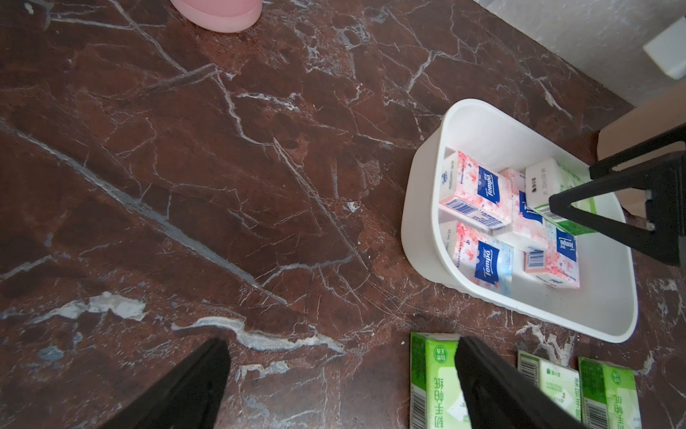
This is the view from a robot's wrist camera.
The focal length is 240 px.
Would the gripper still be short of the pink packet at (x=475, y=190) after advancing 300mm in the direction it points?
No.
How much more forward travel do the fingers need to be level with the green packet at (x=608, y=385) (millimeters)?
About 86mm.
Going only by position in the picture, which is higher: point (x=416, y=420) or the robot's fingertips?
The robot's fingertips.
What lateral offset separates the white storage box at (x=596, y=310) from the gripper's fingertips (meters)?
Right by 0.260m.
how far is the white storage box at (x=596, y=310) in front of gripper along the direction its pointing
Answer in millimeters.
About 113mm.
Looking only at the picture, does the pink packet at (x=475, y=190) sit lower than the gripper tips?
No.
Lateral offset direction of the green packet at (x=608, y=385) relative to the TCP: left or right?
Right.
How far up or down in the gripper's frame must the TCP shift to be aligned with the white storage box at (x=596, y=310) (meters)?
Down by 0.105m.
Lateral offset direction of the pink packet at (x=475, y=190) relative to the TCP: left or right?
Right.
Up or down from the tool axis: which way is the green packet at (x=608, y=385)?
Down.
